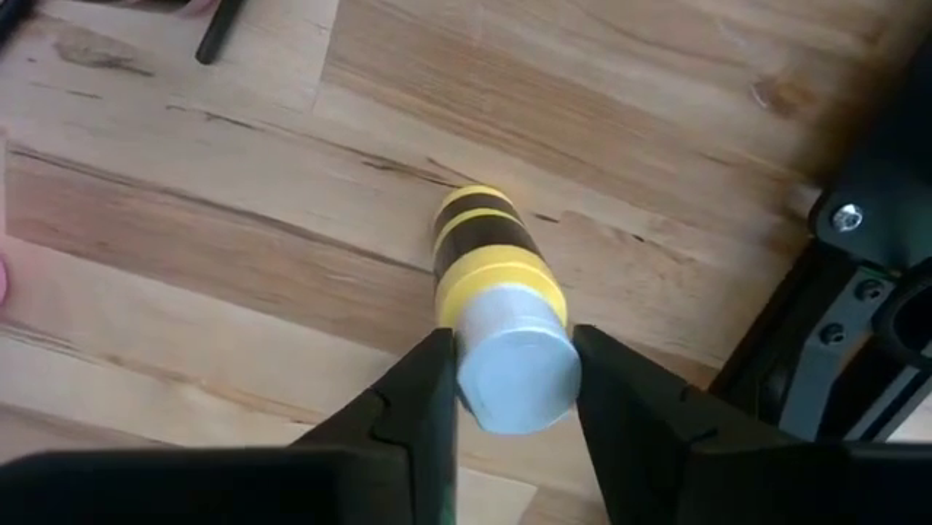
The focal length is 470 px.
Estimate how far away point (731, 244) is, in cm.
20.4
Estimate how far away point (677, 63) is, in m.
0.17
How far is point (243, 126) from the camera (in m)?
0.18
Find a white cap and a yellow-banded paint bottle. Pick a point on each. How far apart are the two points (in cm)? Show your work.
White cap: pixel (519, 372), depth ≈ 9.7 cm
Yellow-banded paint bottle: pixel (500, 299), depth ≈ 10.8 cm
Offset in the image plane ≈ 1.5 cm
Depth offset = 10.8 - 9.7 = 1.1 cm
Straight-line distance = √(offset in the image plane² + depth offset²) = √(1.5² + 1.1²) = 1.9 cm
